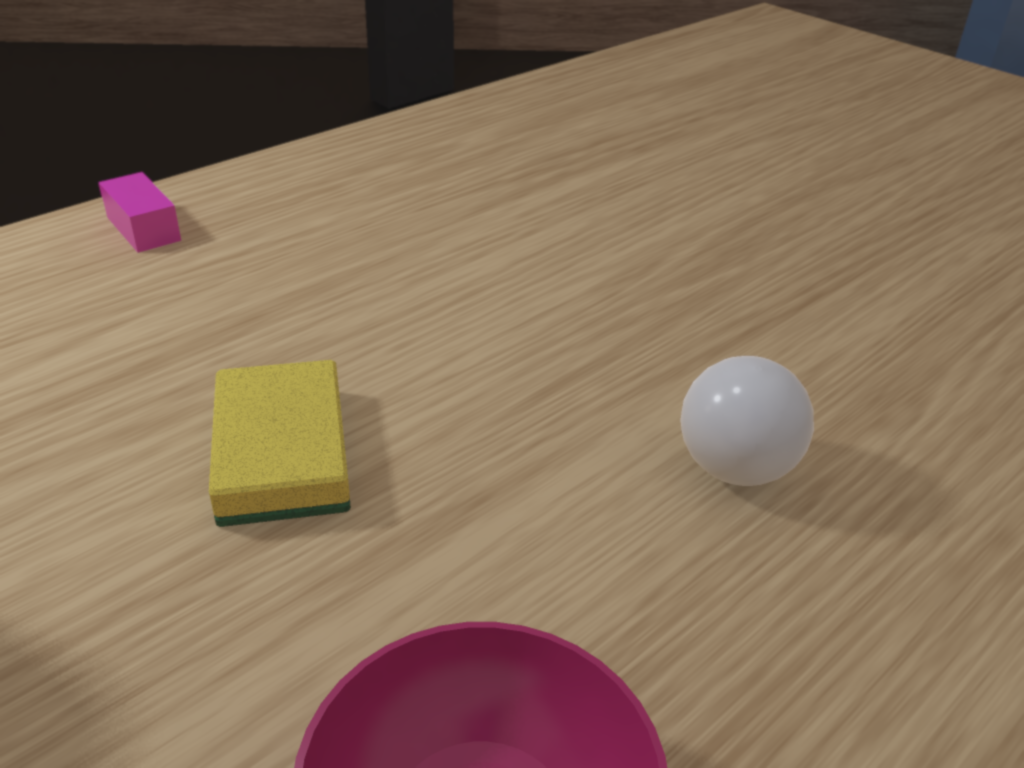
Tell me the distance from the viewpoint to the ball at 747,420. (Unit: m) A rough figure will do. Leave out the unit.
Answer:
0.47
Find the depth of the block at 140,212. (Unit: m) A rough figure will do. Leave out the unit.
Answer:
0.67
Please tell me the depth of the sponge at 277,444 as seen from the camera. (Unit: m) A rough figure will do. Leave out the unit.
Answer:
0.49
Check whether the distance from the camera to pixel 695,401 exceeds 1.1 m. True or false?
Answer:
false
Please report the distance between the lens and pixel 872,29. (Unit: m) A rough figure will do. Leave out the unit.
Answer:
2.99
Depth-wise, which is further back, pixel 431,722 or pixel 311,508?
Answer:
pixel 311,508
What distance separates pixel 427,648 from the camera in m? A rough figure will do. Leave out the unit.
Answer:
0.38
